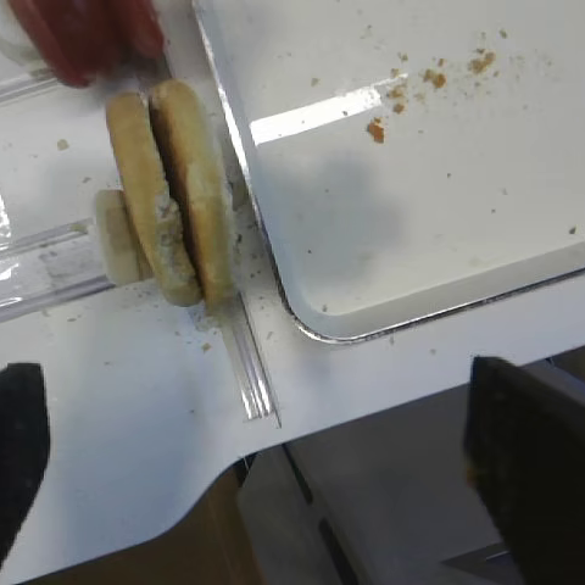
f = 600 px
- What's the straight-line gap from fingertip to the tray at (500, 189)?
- 222mm
